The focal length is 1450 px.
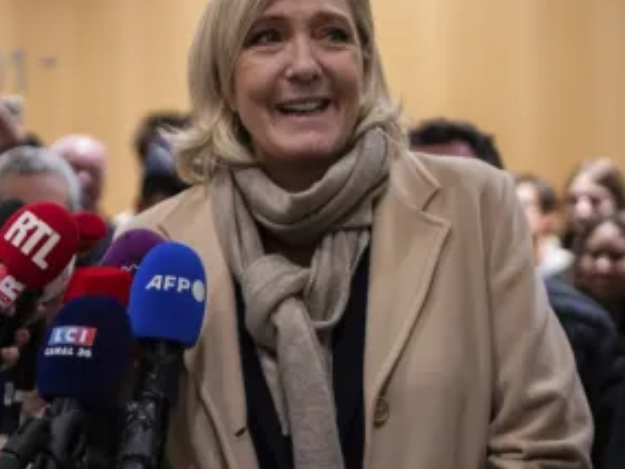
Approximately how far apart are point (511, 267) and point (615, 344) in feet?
2.98

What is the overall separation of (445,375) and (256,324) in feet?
0.79

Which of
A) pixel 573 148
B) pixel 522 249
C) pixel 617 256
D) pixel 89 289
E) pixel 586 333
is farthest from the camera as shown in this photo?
pixel 573 148

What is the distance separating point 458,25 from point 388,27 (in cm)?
26

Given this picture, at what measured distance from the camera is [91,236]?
187 centimetres

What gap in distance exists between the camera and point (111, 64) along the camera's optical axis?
5.94m

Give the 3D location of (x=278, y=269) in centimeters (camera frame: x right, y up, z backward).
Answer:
(-4, -4, -183)

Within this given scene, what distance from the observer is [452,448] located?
69.5 inches

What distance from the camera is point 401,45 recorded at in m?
5.26

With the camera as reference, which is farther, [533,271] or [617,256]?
[617,256]

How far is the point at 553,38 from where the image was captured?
503 centimetres

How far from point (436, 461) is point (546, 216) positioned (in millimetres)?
3100

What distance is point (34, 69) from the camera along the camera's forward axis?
6.09m

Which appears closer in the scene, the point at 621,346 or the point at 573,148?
the point at 621,346

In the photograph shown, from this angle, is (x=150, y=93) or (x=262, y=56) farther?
(x=150, y=93)

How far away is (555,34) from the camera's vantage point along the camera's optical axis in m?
5.03

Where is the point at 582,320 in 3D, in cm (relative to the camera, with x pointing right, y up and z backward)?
(49, -16, -267)

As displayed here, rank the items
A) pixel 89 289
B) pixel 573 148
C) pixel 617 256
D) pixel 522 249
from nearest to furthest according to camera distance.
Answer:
pixel 89 289
pixel 522 249
pixel 617 256
pixel 573 148

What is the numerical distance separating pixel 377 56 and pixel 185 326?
27.3 inches

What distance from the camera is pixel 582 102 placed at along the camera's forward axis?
498 centimetres

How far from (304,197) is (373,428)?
314 mm

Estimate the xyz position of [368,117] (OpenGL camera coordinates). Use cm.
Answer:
(8, 16, -200)

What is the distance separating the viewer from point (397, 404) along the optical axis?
1769 millimetres
